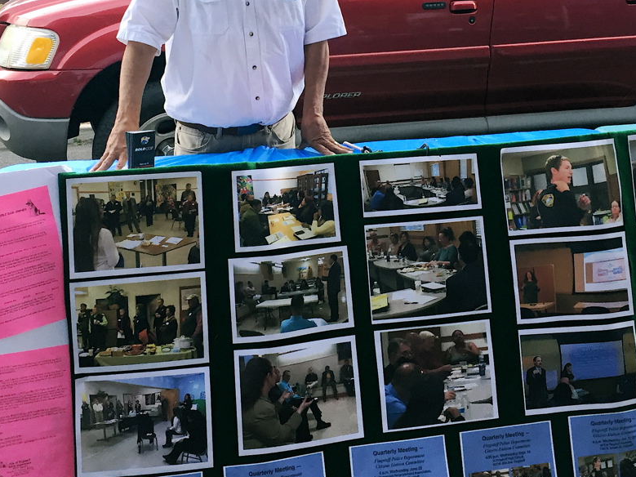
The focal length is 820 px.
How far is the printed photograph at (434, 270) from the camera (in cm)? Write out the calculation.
Edge pixels: (368, 275), (485, 265)
True size: about 30.1 cm
Size in the image = sqrt((485 - 368)^2 + (275 - 265)^2) = 117 px
Distance = focal length * true size / size in the image = 820 * 30.1 / 117 = 211.0 cm
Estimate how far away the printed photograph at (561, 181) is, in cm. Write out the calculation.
Edge pixels: (504, 194), (619, 184)
True size: about 31.2 cm
Size in the image = sqrt((619 - 504)^2 + (194 - 184)^2) = 115 px
Distance = focal length * true size / size in the image = 820 * 31.2 / 115 = 222.5 cm
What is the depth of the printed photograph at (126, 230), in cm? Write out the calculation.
Edge pixels: (68, 224), (202, 224)
True size: about 31.9 cm
Size in the image = 202 - 68 = 134 px
Distance = focal length * true size / size in the image = 820 * 31.9 / 134 = 195.2 cm
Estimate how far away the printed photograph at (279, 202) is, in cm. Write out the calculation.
Edge pixels: (234, 205), (337, 205)
True size: about 25.8 cm
Size in the image = 337 - 234 = 103 px
Distance = focal length * true size / size in the image = 820 * 25.8 / 103 = 205.4 cm
